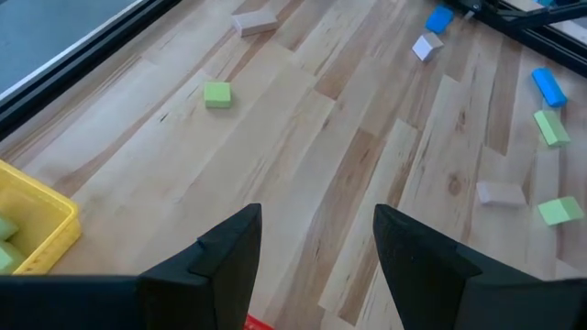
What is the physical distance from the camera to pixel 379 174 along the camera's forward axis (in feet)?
1.273

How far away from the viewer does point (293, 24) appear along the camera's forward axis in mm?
473

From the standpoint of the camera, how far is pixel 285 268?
1.030 feet

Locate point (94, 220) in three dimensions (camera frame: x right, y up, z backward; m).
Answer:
(-0.199, -0.052, -0.292)

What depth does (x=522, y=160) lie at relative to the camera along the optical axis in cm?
45.5

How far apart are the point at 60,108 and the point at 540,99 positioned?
73.7cm

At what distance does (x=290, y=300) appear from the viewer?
0.302 metres

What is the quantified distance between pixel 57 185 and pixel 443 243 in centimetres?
35.6

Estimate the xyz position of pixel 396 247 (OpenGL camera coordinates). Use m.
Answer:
(0.030, -0.024, -0.088)

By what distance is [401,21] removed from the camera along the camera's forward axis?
1.770ft

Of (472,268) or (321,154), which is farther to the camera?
(321,154)

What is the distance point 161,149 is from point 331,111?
22.4cm

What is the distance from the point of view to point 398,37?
51.8 centimetres

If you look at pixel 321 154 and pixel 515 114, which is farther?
pixel 515 114

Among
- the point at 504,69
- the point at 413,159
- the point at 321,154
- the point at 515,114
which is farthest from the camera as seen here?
the point at 504,69

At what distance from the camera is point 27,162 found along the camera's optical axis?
0.981 feet

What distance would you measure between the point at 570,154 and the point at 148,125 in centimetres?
64.3
